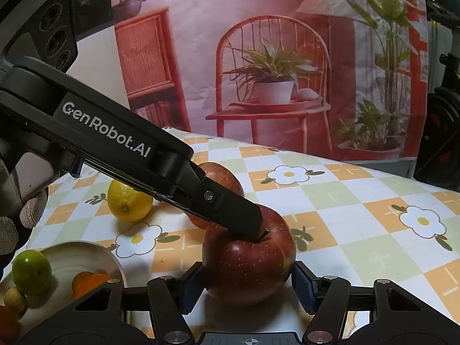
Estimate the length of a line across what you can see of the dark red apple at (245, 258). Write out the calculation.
Real span ≈ 5.5 cm
Edge pixels: (205, 273), (294, 241)
Apparent span = √((294 - 205)² + (273 - 241)²) = 95 px
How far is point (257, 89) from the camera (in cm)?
78.1
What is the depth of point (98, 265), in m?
0.18
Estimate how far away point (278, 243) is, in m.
0.13
